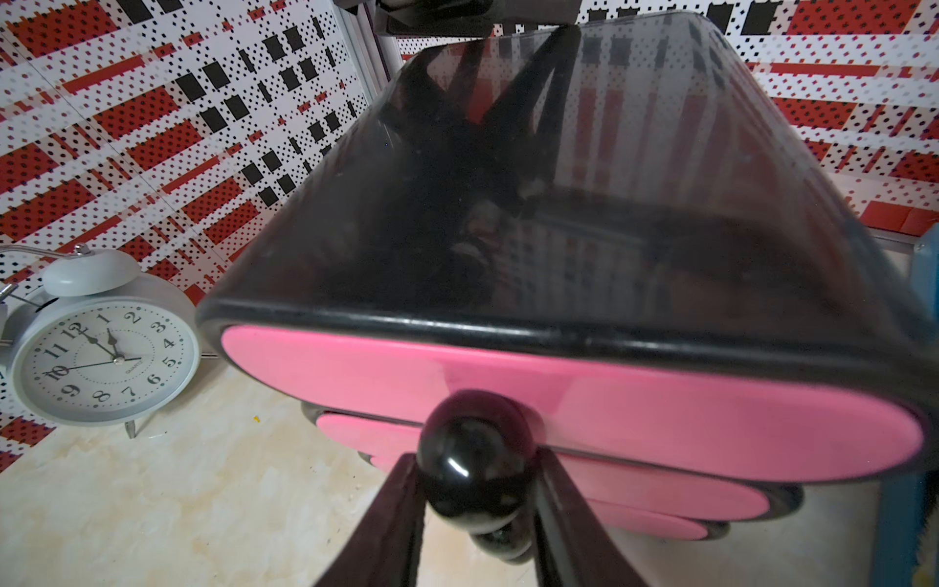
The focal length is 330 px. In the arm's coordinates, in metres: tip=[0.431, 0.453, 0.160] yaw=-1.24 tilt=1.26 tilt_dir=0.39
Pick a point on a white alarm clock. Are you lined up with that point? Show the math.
White alarm clock: at (102, 350)
Going straight down, the gripper lands at: (474, 476)
Error right in the image ≈ -0.309 m
Error up in the image ≈ 0.118 m
Image right, in the arm's axes = (cos(yaw), sin(yaw)) = (cos(-1.24), sin(-1.24)) = (0.325, -0.946)
Image up, in the arm's axes = (-sin(yaw), cos(yaw)) = (0.946, 0.325)
Move = error right * image right + error up * image up = -0.309 * (0.325, -0.946) + 0.118 * (0.946, 0.325) = (0.011, 0.331) m
New position = tip + move = (0.431, 0.453) + (0.011, 0.331) = (0.442, 0.784) m
Distance to move = sqrt(0.011^2 + 0.331^2) = 0.331 m
Lined up (within 0.02 m)? 0.331 >= 0.02, so no
